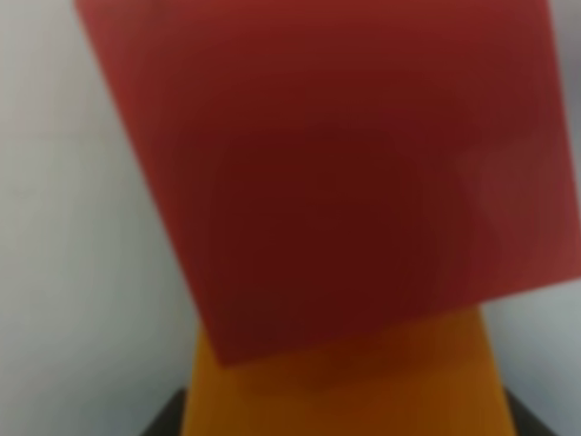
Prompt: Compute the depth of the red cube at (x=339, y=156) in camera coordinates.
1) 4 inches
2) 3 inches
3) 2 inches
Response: 2)

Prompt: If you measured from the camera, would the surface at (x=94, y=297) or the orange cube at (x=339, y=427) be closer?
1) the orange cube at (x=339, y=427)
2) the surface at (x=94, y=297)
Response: 1)

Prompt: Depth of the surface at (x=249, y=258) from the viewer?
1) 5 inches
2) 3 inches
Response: 2)

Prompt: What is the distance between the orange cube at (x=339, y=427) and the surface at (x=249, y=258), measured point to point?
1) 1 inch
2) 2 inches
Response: 1)

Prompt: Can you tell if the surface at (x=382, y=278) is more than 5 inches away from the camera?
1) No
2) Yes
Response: 1)

